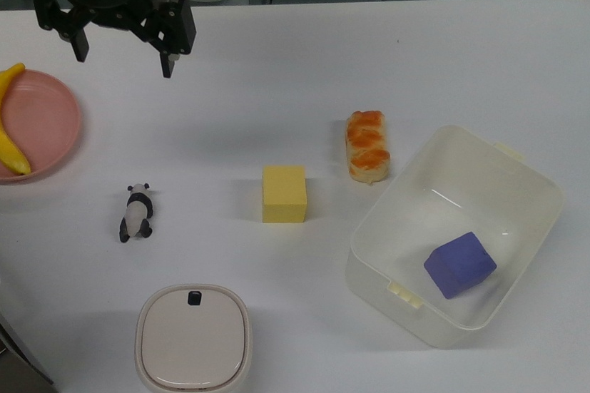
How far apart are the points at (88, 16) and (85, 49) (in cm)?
8.6
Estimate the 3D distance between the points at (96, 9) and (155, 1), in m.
0.056
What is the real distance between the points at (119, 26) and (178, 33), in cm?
6.0
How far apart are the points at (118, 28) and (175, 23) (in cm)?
6.4
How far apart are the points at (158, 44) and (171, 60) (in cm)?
2.9
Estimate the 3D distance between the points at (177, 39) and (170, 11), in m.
0.036
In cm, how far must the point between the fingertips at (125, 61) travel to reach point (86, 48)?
4.3
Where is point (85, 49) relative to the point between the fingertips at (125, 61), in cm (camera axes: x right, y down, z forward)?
-4.2, -1.3, 0.0
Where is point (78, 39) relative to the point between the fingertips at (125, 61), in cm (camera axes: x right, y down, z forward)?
-4.3, -1.6, -2.5
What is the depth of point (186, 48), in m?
0.615
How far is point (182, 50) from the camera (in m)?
0.617
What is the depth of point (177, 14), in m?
0.576
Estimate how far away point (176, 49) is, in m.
0.620
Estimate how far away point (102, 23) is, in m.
0.608
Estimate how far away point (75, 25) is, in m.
0.609
